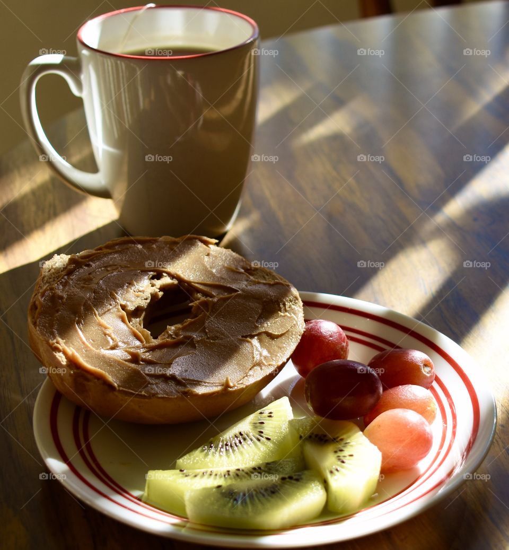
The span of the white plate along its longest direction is 0.16 m.
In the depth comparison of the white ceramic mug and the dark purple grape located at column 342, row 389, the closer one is the dark purple grape.
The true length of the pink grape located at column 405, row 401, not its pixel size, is 0.03 m.
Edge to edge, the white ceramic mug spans 0.10 m.
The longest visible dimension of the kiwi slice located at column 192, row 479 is 0.05 m.
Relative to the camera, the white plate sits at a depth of 0.39 m.
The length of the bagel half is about 0.11 m.
